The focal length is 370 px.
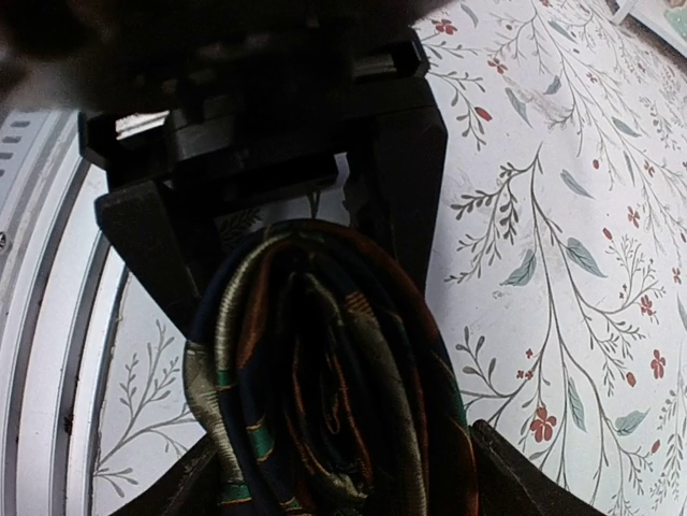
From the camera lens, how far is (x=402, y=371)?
0.072 m

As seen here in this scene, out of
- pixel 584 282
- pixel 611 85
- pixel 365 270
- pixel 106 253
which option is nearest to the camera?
pixel 365 270

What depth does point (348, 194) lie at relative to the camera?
134 mm

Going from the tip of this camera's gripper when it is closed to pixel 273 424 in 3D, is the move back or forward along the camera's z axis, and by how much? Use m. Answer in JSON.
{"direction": "back", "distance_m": 0.020}

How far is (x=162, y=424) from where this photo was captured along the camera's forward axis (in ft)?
0.380

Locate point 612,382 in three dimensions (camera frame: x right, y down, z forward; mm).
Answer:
(136, 65, 145)

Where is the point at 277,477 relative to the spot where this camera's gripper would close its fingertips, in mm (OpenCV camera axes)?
(-16, -4, -24)

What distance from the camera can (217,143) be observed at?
0.082 m

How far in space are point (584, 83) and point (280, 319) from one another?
0.286m

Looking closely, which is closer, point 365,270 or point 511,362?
point 365,270

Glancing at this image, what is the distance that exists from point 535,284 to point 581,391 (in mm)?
58

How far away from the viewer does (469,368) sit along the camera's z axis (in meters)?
0.139

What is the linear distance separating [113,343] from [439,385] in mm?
123

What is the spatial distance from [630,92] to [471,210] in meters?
0.241

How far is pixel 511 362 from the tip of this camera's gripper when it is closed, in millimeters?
85

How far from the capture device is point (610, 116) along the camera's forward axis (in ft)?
0.700

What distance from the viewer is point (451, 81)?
0.193 m

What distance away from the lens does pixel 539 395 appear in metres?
0.138

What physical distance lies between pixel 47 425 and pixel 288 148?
14.6cm

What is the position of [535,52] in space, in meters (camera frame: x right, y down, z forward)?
(0.144, -0.153, 0.222)

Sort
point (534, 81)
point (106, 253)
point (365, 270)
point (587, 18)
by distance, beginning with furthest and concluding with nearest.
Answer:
point (587, 18), point (534, 81), point (106, 253), point (365, 270)

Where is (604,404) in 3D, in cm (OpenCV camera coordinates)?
(12.9, 7.4, 14.0)

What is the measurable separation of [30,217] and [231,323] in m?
0.143

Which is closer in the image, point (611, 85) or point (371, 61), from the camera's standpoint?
point (371, 61)

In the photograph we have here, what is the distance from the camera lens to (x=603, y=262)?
167mm

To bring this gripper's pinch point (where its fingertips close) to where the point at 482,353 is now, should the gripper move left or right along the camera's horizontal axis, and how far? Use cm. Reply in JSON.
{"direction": "right", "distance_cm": 5.6}
